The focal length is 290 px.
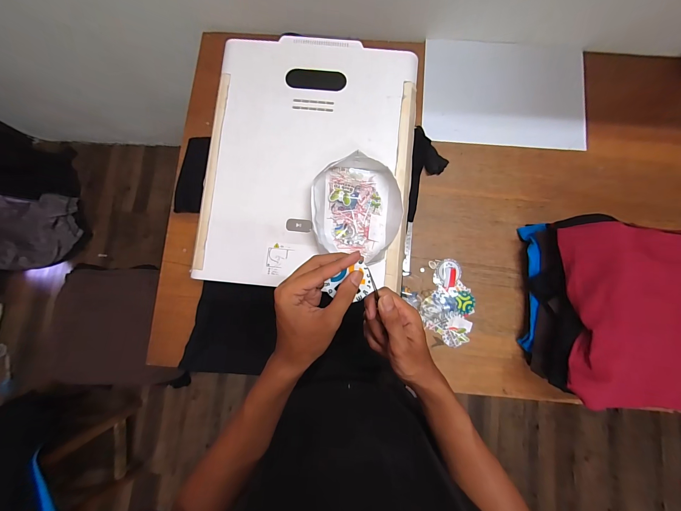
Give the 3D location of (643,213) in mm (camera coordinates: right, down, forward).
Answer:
(743, -102, 709)

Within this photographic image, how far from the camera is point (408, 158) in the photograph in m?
0.580

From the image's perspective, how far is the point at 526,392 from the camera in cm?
66.2

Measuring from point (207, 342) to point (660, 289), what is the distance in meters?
0.932

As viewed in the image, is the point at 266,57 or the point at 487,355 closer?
the point at 266,57

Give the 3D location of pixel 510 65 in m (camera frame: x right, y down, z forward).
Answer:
(0.470, -0.525, 0.801)

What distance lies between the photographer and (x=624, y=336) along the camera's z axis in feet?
1.763

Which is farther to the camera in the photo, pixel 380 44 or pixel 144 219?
pixel 144 219

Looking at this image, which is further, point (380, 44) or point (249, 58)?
point (380, 44)

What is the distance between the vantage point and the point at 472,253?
2.308ft

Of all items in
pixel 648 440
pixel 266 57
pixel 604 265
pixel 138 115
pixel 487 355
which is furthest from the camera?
pixel 138 115

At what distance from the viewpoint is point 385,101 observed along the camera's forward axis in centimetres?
57.9

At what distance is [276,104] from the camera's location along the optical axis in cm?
58.8

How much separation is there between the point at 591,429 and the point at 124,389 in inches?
86.98

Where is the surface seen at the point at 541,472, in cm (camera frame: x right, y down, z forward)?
(94.6, 101.8, 136.1)

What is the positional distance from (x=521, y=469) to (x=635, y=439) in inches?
21.30

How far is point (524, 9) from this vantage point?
728mm

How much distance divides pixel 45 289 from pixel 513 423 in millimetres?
2539

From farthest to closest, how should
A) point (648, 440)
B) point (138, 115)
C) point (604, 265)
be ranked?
point (138, 115)
point (648, 440)
point (604, 265)

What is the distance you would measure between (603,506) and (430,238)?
1.684 meters

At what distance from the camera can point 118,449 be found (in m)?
1.270

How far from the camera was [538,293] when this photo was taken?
646 millimetres

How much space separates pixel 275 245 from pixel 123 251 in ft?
4.780
